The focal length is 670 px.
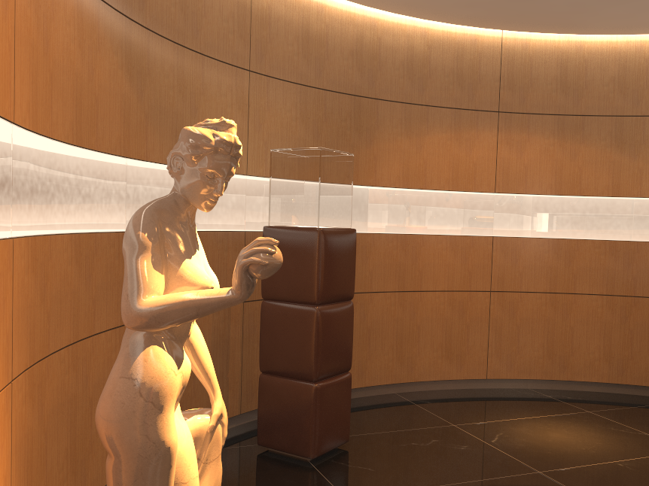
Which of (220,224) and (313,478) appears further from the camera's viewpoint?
(220,224)

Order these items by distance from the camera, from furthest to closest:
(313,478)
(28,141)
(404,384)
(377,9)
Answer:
(404,384) > (377,9) > (313,478) > (28,141)

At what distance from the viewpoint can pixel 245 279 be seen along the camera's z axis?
169 centimetres

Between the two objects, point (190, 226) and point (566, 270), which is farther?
point (566, 270)

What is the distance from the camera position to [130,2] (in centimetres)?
364

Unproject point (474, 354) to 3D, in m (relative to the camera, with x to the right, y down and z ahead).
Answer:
(1.41, 1.05, 6.21)

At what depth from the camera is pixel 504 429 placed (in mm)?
5029

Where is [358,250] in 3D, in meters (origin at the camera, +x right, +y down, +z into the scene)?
(0.29, 0.07, 5.70)

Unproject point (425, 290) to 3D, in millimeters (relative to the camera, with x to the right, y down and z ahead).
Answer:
(920, 427, 6040)

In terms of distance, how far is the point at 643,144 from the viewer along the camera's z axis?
6.10m

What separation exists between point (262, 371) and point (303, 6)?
9.22ft

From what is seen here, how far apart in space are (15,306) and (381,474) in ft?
8.22

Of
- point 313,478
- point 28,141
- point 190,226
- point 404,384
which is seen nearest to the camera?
point 190,226

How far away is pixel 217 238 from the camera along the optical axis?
15.1 feet

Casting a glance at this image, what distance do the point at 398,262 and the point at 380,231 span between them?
1.11ft

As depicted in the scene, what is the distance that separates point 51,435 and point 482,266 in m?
4.26

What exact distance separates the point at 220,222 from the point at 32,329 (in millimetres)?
2074

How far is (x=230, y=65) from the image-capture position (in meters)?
4.63

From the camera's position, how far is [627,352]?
6.18 metres

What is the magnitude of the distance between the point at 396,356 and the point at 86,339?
327cm

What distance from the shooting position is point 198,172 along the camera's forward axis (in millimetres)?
1913

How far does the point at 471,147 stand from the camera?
611cm

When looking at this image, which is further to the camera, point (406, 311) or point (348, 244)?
point (406, 311)
